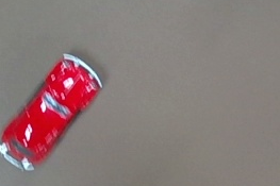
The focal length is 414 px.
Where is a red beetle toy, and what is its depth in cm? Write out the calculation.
Location: (49, 112)
Edges: (11, 162), (88, 65)
Size in the image = sqrt((88 - 11)^2 + (162 - 65)^2) = 124 px
Physical size: about 12.2 cm
Distance from the camera = focal length * physical size / size in the image = 414 * 12.2 / 124 = 40.7 cm
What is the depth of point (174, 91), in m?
0.407
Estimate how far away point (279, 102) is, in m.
0.425
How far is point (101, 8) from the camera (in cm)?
37.8
